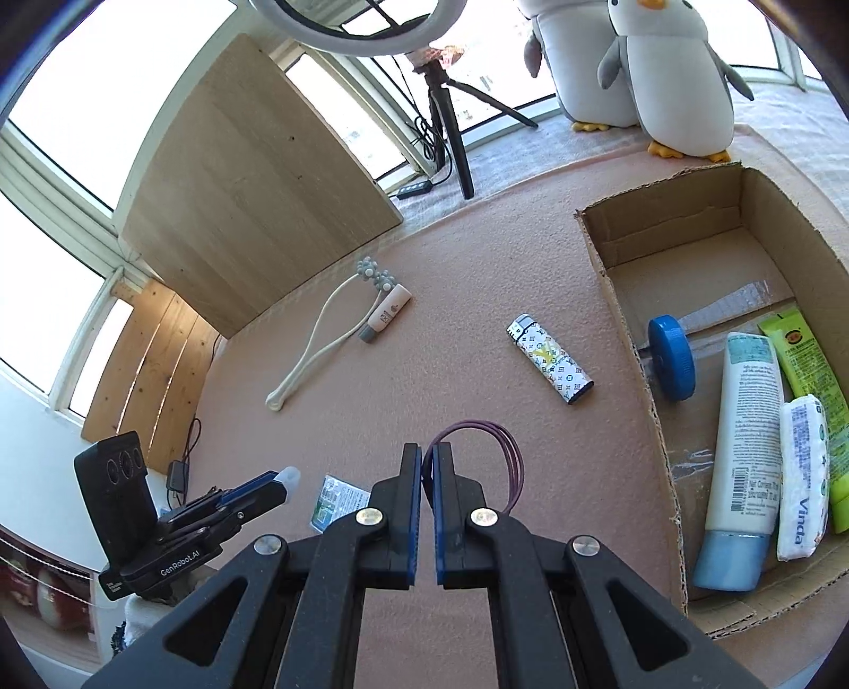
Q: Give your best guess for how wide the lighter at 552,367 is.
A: Somewhere near 0.9 inches.
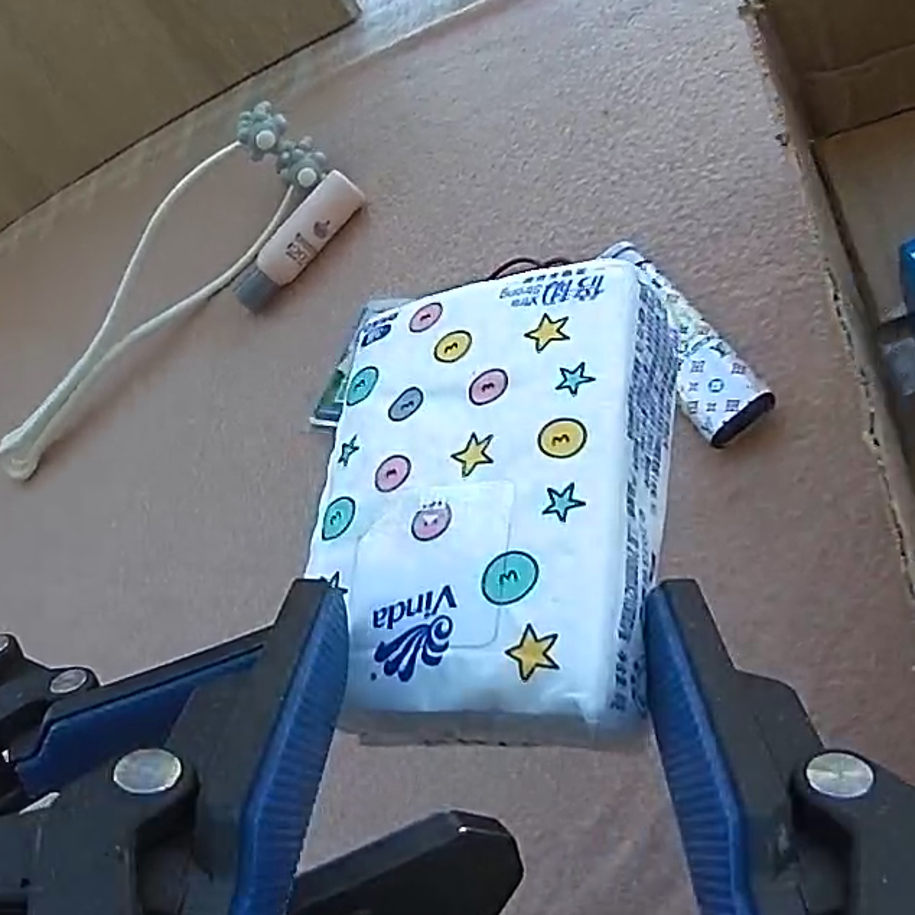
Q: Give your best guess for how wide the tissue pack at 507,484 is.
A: Somewhere near 2.1 inches.
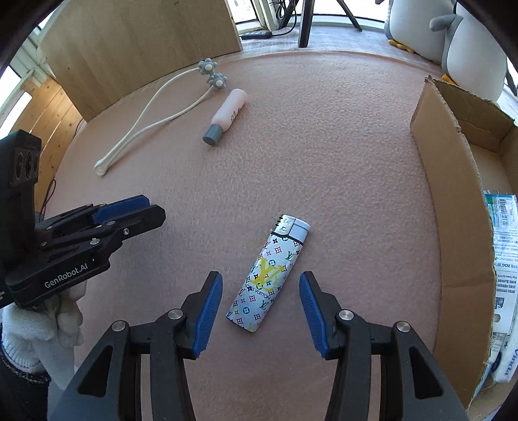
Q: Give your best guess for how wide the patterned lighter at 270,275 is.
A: Somewhere near 0.9 inches.
